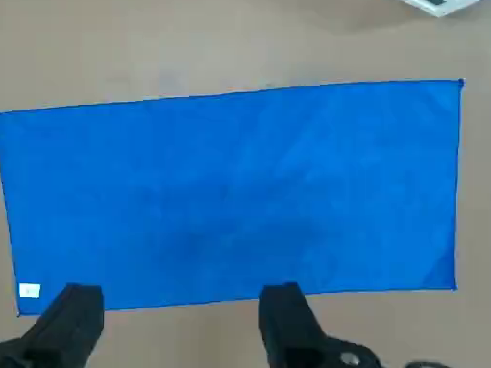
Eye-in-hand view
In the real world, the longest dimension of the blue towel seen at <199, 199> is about 734 mm.
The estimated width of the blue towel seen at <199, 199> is 337 mm.
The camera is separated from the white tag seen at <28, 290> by 630 mm.
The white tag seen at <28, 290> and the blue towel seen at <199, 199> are 334 mm apart.
